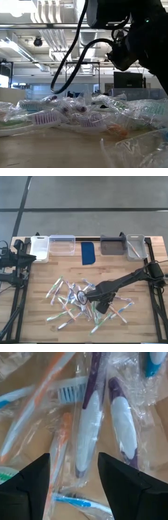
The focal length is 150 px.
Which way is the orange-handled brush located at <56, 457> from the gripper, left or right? left
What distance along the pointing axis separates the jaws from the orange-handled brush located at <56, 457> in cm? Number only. 2.6
